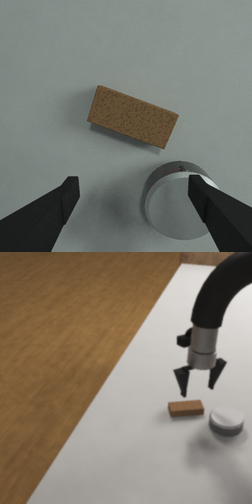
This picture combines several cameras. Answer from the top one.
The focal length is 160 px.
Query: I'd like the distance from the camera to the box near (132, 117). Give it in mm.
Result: 164 millimetres
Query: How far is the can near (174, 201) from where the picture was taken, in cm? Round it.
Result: 16 centimetres
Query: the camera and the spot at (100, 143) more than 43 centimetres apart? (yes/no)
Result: no
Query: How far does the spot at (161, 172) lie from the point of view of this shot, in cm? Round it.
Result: 17 centimetres
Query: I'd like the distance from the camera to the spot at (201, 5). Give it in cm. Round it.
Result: 16 centimetres
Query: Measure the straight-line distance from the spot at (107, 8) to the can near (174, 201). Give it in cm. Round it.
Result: 21 centimetres
